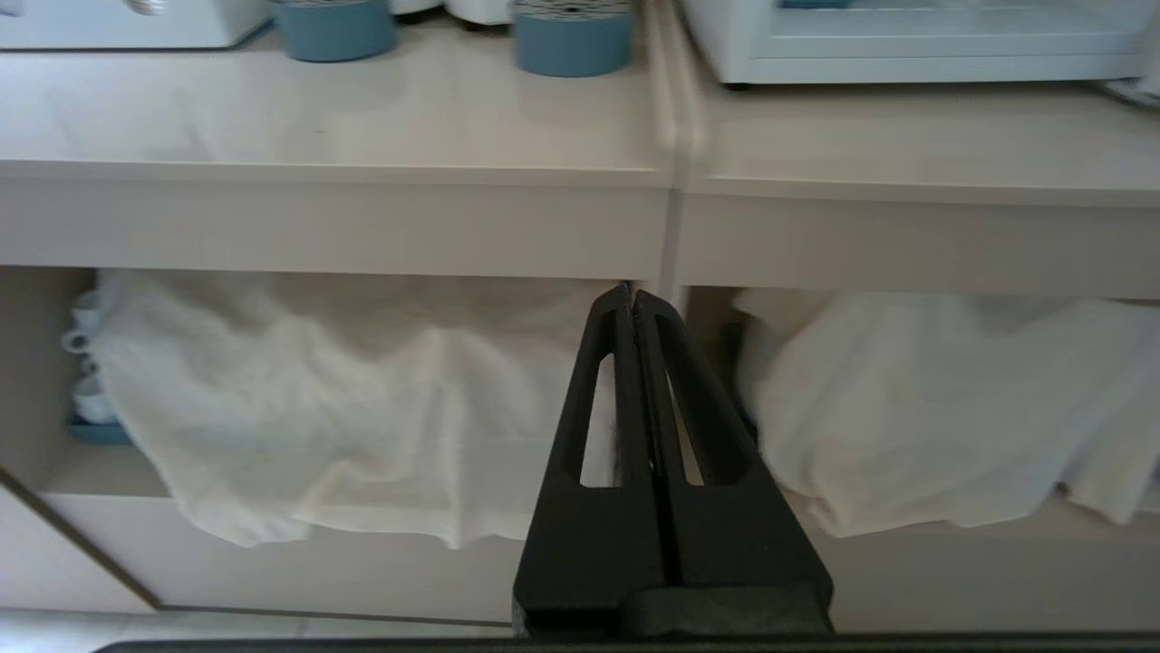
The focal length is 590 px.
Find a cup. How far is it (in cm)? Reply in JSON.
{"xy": [91, 400], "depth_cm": 81.0}
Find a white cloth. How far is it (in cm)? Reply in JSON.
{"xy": [340, 400], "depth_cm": 74.0}
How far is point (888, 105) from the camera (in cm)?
50.5
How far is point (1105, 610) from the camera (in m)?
0.87
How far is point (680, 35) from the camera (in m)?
0.56
